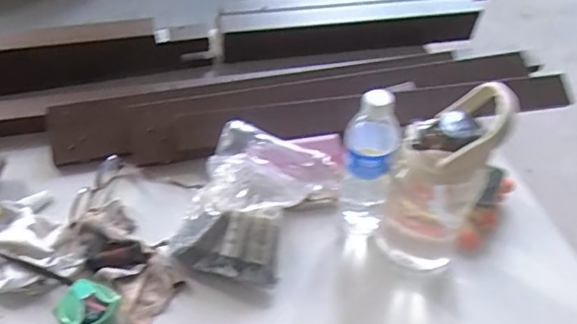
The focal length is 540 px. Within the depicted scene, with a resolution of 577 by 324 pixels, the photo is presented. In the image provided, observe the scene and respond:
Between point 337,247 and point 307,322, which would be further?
point 337,247

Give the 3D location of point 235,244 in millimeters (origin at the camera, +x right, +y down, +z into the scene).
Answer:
(-69, 106, 689)

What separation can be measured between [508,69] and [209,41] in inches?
22.82

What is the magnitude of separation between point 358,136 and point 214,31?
0.493 metres

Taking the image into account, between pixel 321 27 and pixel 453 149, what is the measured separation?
2.113 feet

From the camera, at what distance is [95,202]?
0.777 metres

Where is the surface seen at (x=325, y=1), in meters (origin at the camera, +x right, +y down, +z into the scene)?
(0.083, -0.356, 1.183)

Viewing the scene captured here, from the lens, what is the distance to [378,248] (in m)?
0.746

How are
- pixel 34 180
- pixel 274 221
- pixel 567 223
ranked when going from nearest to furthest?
pixel 274 221 → pixel 34 180 → pixel 567 223

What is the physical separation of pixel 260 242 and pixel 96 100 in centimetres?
39.9

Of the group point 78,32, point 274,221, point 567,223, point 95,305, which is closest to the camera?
point 95,305

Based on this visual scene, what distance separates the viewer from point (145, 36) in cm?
98.2

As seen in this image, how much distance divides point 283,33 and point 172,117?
366 millimetres

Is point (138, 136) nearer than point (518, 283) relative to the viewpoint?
No

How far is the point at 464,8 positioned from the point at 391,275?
27.58 inches

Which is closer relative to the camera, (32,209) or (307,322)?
(307,322)

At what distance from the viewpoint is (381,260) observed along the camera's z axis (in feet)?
2.418

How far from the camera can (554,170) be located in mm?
2155

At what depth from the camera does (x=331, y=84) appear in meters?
0.964

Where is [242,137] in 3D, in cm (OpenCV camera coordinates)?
(-6.8, -3.6, 79.9)

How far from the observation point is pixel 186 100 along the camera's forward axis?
878 mm

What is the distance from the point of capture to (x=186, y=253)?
700 mm

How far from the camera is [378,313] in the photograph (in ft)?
2.273
